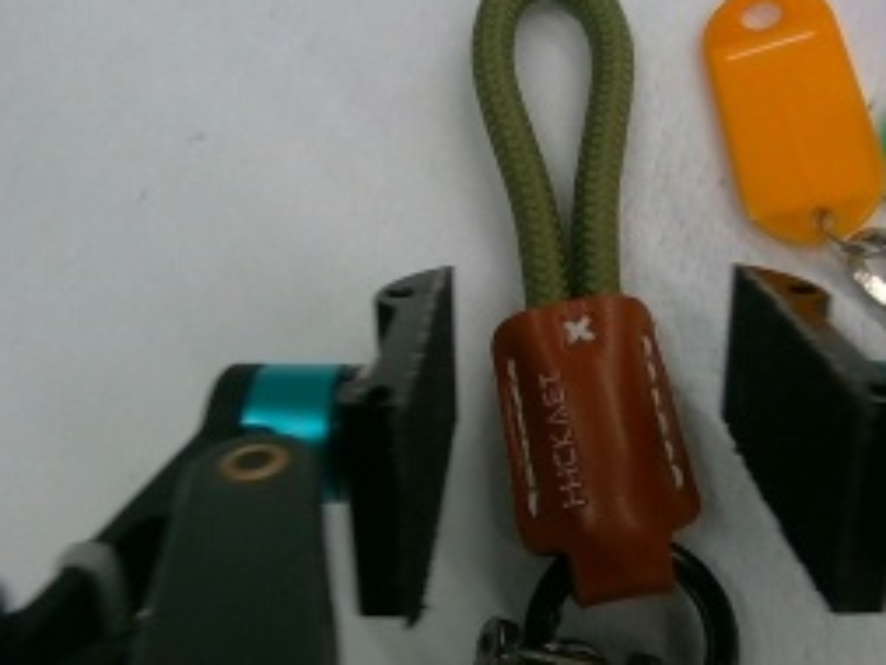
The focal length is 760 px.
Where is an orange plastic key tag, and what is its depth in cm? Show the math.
Pixel: (793, 110)
Edges: (722, 138), (861, 91)
Size in pixels = √((861 − 722)² + (138 − 91)²) = 147 px
Real size ≈ 2.2 cm
Depth = focal length × real size ÷ size in pixels = 760 × 2.2 ÷ 147 = 11.4 cm
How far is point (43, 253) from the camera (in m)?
0.136
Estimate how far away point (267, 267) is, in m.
0.129
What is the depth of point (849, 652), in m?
0.100
